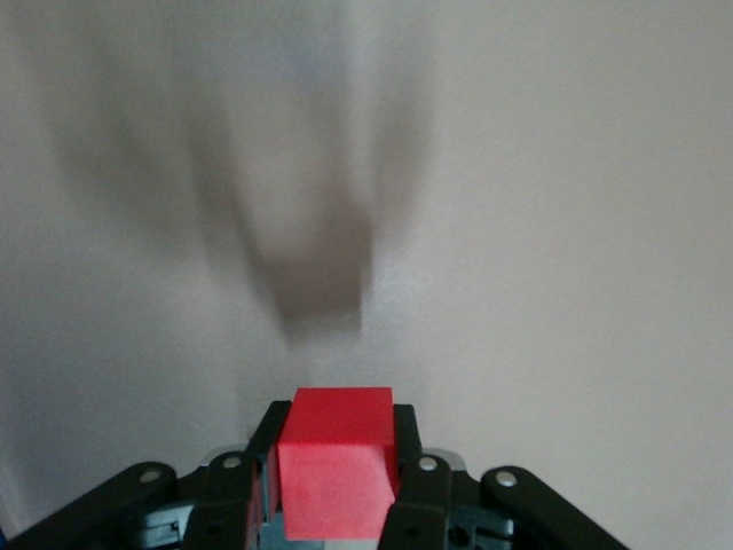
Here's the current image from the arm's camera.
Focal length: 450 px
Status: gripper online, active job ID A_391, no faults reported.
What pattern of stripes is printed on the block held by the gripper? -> The block has no stripes; it is plain.
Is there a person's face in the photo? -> No, there isn't.
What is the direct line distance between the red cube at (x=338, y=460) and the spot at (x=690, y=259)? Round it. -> About 7 inches
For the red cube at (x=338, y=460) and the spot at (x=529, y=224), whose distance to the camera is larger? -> The spot at (x=529, y=224)
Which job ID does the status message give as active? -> The active job ID is A_391.
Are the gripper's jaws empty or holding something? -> Holding something.
